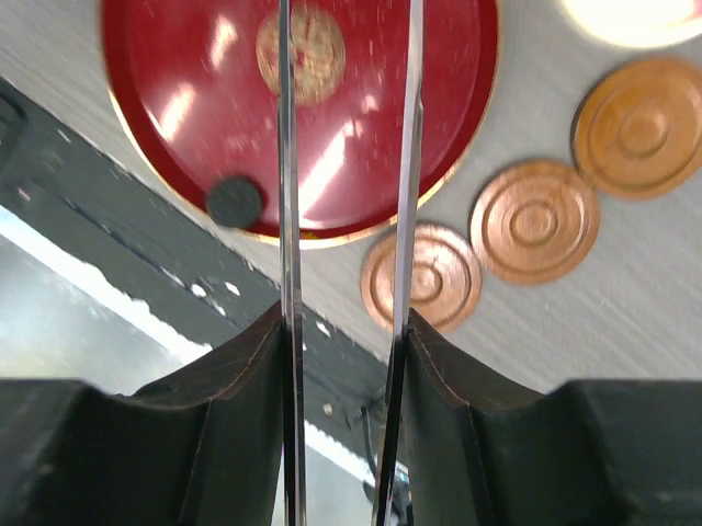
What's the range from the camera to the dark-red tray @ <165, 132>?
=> Approximately 359mm
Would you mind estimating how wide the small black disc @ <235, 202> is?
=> Approximately 46mm
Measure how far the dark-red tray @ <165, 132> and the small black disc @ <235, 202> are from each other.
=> Approximately 85mm
